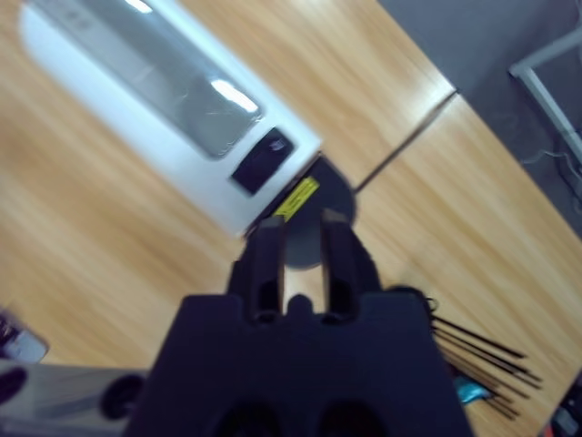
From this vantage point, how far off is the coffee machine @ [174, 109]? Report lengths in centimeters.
roughly 16.7 cm

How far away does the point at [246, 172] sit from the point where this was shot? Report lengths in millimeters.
roughly 175 mm

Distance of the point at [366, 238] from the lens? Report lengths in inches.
roughly 16.8 in

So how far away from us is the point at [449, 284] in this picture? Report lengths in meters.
roughly 0.457 m

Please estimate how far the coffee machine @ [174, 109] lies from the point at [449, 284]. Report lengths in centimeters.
roughly 47.1 cm

